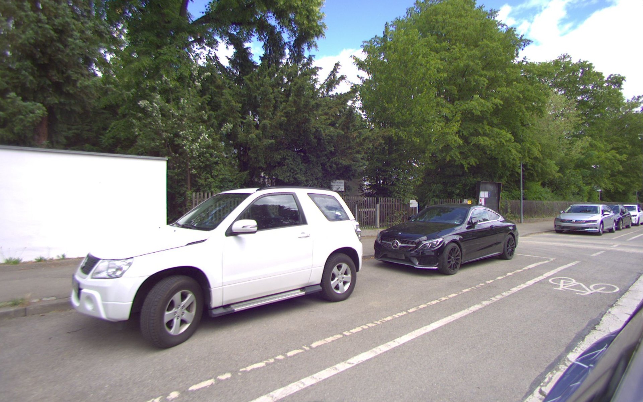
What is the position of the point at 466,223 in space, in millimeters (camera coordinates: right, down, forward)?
(3304, 571, 7361)

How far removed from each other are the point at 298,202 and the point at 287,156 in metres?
5.35

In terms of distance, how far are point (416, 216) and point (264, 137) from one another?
5.16m

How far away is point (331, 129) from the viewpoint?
33.3 feet

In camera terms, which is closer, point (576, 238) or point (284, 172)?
point (284, 172)

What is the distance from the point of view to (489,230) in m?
7.76

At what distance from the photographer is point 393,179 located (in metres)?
13.2

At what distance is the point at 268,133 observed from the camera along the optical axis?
9.70 metres

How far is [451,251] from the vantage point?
688cm

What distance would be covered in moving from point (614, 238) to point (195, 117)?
1641cm

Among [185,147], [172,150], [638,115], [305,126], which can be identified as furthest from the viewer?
[638,115]

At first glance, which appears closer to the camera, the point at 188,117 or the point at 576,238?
the point at 188,117

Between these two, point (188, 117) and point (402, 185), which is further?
point (402, 185)

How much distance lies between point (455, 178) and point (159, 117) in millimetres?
15230

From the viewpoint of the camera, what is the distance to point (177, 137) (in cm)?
976

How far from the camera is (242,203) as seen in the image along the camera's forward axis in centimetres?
413

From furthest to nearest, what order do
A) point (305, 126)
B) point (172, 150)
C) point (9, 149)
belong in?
point (172, 150)
point (305, 126)
point (9, 149)

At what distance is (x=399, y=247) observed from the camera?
703 cm

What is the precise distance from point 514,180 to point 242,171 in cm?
1834

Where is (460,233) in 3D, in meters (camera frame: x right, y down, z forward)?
(3.05, 0.74, 7.05)

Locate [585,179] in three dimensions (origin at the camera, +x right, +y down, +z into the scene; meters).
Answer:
(26.24, -1.69, 32.50)

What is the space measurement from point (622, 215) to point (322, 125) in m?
19.4

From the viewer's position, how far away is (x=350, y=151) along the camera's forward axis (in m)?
11.5
